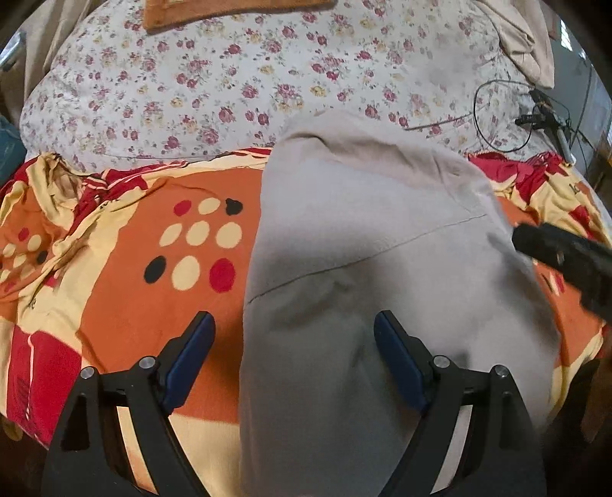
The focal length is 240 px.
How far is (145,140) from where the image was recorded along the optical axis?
1.171ft

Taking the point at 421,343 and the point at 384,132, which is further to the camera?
the point at 384,132

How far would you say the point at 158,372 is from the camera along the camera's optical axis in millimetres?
66

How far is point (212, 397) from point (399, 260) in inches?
6.19

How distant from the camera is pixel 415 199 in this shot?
154mm

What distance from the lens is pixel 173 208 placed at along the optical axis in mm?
283

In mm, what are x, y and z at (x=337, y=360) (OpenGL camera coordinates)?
(20, -52, -102)

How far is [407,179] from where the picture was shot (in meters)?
0.171

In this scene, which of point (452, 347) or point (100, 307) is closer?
point (452, 347)

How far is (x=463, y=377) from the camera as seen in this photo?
0.057 metres

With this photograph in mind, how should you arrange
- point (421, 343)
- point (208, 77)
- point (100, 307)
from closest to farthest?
point (421, 343)
point (100, 307)
point (208, 77)

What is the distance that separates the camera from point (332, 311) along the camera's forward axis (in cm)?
11.8

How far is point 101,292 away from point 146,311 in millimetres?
77

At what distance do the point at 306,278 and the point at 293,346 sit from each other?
0.125ft

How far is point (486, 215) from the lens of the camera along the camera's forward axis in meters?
0.137

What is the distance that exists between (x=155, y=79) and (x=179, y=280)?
43.0 centimetres

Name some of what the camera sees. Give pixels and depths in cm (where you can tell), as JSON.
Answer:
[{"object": "pale grey garment", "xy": [363, 268], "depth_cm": 12.9}, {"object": "black cable", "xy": [497, 115]}, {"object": "beige cloth", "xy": [528, 38]}, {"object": "floral quilt", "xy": [230, 84], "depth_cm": 33.9}]

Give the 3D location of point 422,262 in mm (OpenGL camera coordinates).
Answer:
(75, -7, -124)
